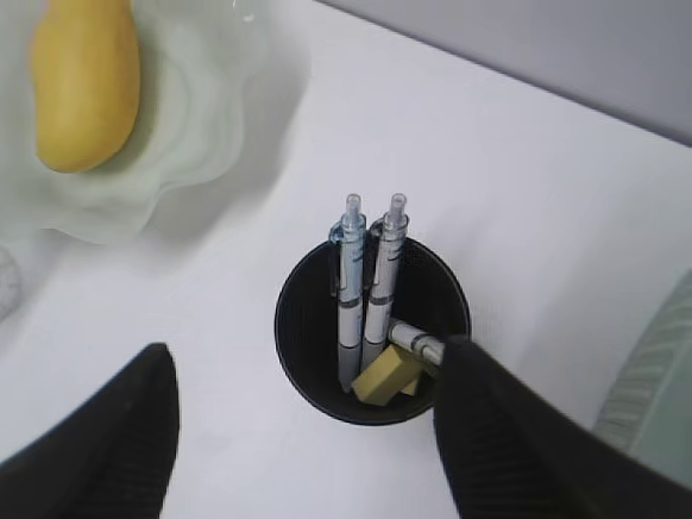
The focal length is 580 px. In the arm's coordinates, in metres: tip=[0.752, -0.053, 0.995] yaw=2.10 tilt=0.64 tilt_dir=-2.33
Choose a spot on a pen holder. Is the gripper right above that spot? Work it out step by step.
Pen holder: pixel (309, 316)
Spot straight below the gripper: (372, 378)
Offset right in the image: about -0.028 m
Offset up in the image: about 0.030 m
Image right, in the arm's axes = (cos(yaw), sin(yaw)) = (cos(2.10), sin(2.10)) = (-0.505, 0.863)
Image up, in the arm's axes = (-sin(yaw), cos(yaw)) = (-0.863, -0.505)
Move = offset right * image right + offset up * image up = -0.028 * (-0.505, 0.863) + 0.030 * (-0.863, -0.505) = (-0.012, -0.039) m
Target = tip + move = (0.752, -0.053) + (-0.012, -0.039) = (0.740, -0.092) m
Distance to move = sqrt((-0.012)^2 + (-0.039)^2) = 0.041 m
Lined up (within 0.02 m)? 0.041 >= 0.02, so no
